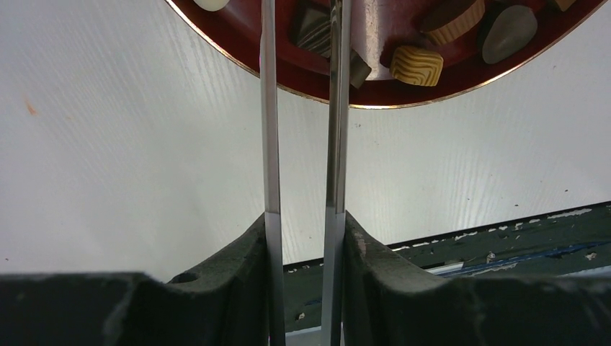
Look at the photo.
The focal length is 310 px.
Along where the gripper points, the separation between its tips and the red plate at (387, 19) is 11.6 cm.
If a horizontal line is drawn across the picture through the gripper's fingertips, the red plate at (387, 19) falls above it.
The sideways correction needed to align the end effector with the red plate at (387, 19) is 5.1 cm to the right.
